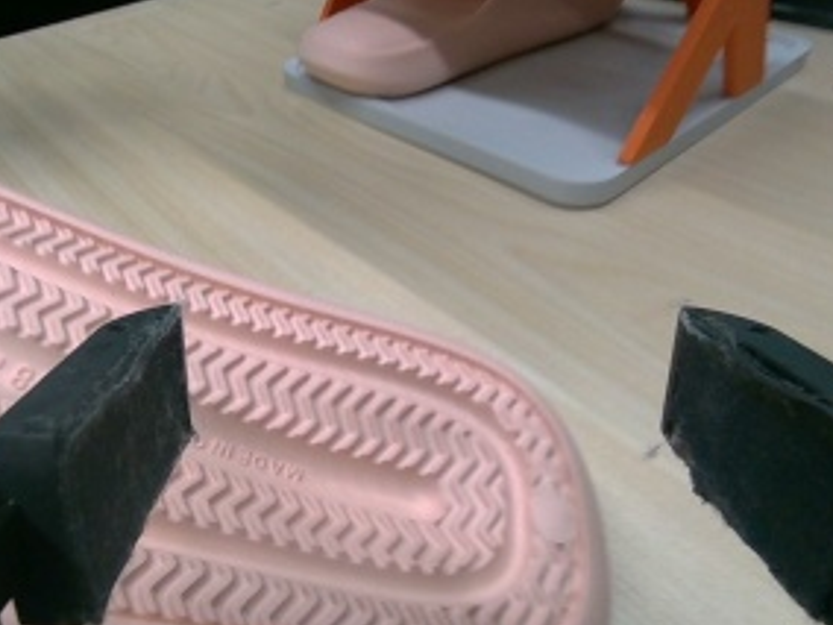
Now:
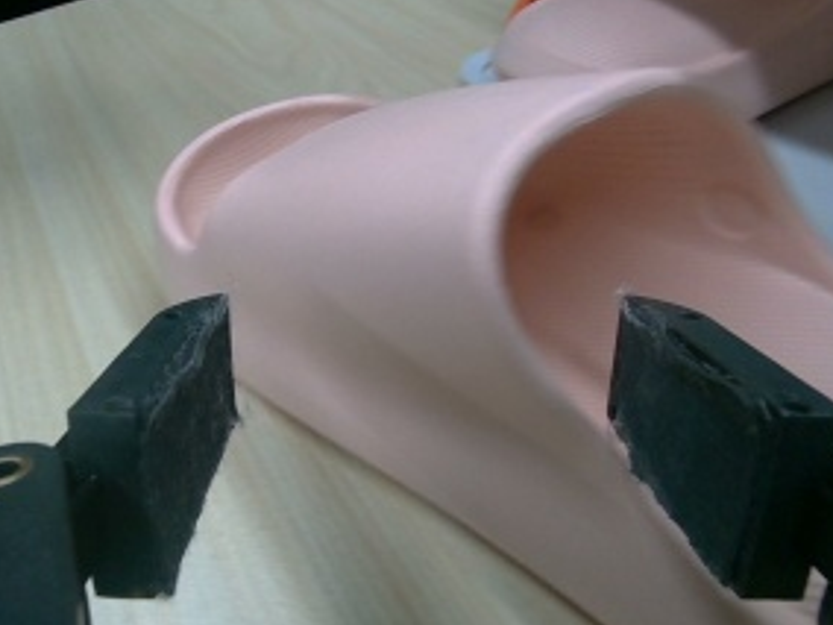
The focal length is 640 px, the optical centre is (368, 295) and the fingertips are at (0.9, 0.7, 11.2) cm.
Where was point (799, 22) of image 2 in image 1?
[460, 27]
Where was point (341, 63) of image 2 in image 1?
[208, 70]
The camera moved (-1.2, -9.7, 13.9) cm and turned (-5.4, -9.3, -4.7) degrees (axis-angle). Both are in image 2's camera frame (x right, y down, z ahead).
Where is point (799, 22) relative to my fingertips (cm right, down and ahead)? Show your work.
In image 1: (460, 27)
Lens distortion: small
With the camera's turn undone = (460, 27) rotated by (5.4, 9.3, 4.7) degrees = (603, -46)
Parallax in x = 603 - 799 = -196 px
Pixels from centre = 603 - 368 = 235 px
Depth = (focal length * move right - pixels from centre * move ahead) / parallax = (640 * (-1.2) - 235 * 13.9) / (-196) = (-768 - 3266.5) / (-196) = -4034.5 / (-196) = 20.6 cm
Right of the camera: about 14.0 cm
Down from the camera: about -8.9 cm
From the fingertips = (right, down, depth) - fingertips = (14.0, -8.9, 20.6) - (0.9, 0.7, 11.2) = (13.1, -9.6, 9.4) cm
Between the fingers? no
